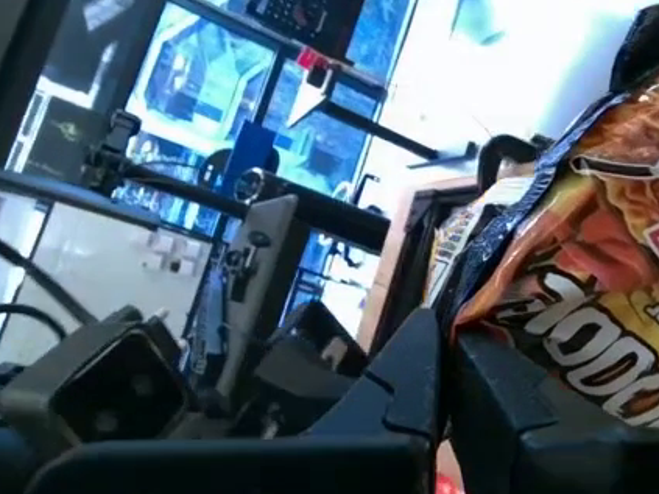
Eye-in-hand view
Q1. Find the depth of the point at column 547, row 183. Reply in plain English.
A1. Somewhere near 100 mm.

Q2. Give me the range from the camera to the point at column 440, row 309. Reply in plain English.
A2. The depth is 100 mm.

Q3. Let me know the depth of the point at column 226, row 427. Reply in plain English.
A3. That's 215 mm.

Q4. Can you tell if the point at column 444, row 324 is more than 40 mm away from the camera? True or false?
A4. true

Q5. Along the viewing direction, how far away is the point at column 404, row 384? Reply in plain English.
A5. Depth: 71 mm.

